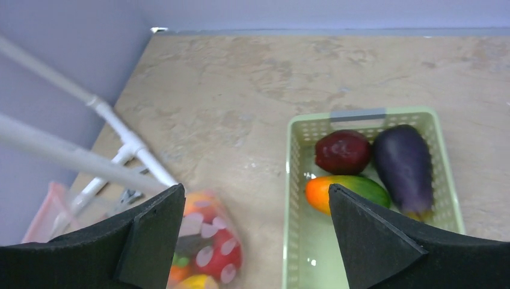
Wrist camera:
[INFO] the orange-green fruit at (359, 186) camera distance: 37 centimetres
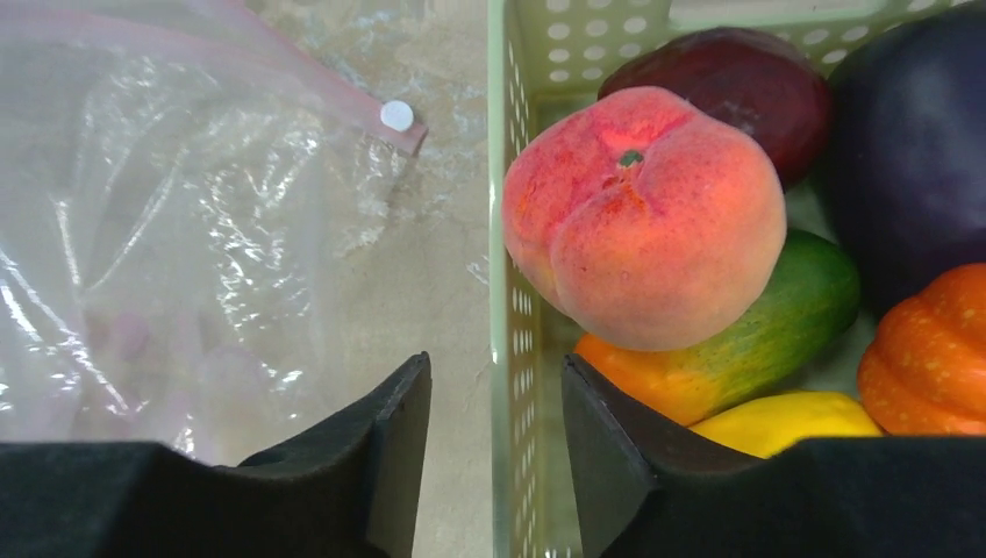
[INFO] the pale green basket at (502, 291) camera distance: 16 centimetres
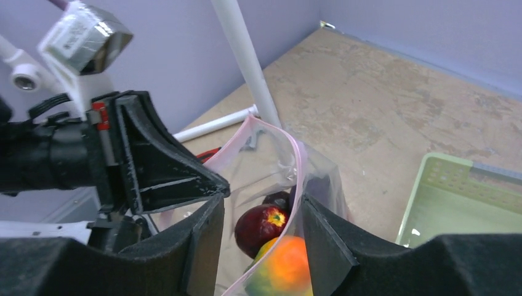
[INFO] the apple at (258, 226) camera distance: 32 centimetres
